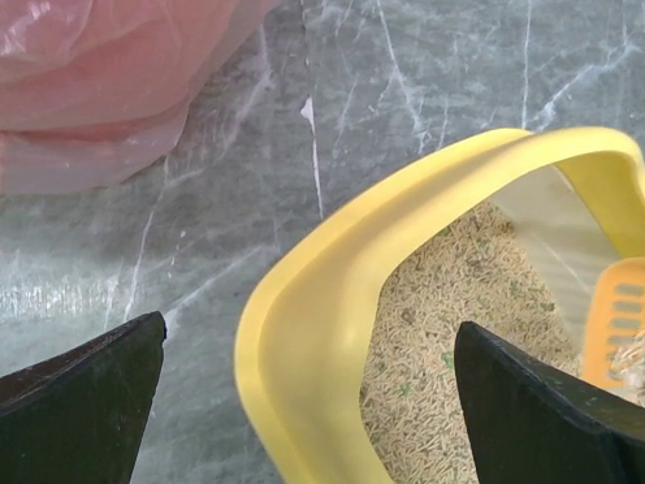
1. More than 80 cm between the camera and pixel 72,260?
Nope
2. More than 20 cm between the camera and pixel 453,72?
Yep
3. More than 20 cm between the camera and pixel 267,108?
Yep
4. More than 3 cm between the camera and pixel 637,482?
Yep
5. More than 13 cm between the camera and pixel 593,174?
Yep
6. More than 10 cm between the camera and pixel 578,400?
Nope
